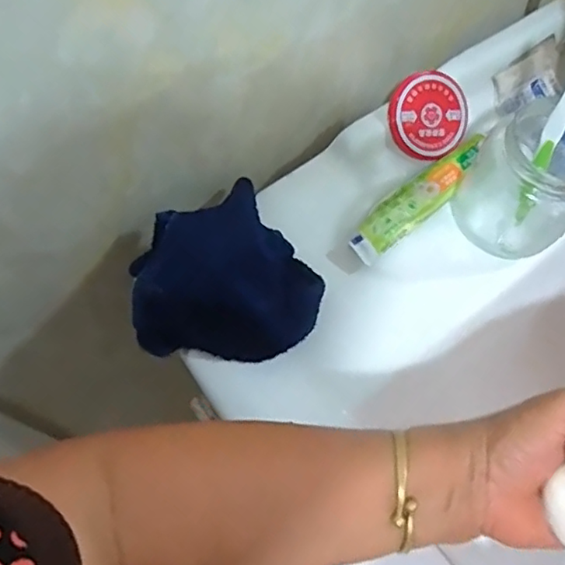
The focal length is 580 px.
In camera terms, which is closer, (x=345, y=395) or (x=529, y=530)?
(x=529, y=530)

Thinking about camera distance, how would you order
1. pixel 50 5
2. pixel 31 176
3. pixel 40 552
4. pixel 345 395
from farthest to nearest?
pixel 345 395 → pixel 31 176 → pixel 50 5 → pixel 40 552

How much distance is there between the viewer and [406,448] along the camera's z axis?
0.30m

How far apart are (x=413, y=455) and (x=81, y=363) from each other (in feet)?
1.14

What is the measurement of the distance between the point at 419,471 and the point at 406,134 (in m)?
0.27

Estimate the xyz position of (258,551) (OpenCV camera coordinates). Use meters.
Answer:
(-0.011, 0.129, 0.289)

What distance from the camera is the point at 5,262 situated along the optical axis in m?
0.41

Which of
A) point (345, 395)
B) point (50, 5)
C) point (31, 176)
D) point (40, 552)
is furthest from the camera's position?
point (345, 395)

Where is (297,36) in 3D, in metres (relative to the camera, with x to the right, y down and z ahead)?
(0.011, -0.175, 0.399)

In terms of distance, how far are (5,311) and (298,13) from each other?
0.30 meters

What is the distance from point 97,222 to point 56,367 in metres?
0.17

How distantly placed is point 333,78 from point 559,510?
34.0 cm

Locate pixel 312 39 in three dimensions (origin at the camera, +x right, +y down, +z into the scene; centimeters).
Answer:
(2.2, -17.7, 40.9)

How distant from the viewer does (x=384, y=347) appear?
430mm

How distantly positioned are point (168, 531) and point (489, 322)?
296mm

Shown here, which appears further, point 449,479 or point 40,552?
point 449,479

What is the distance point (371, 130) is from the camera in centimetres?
46.2

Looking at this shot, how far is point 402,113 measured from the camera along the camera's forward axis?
452mm

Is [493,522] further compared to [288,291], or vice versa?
[288,291]

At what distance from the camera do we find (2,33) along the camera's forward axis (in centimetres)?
28.0

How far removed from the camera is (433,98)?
456mm

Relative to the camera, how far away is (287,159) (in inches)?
19.80

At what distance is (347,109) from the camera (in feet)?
1.64
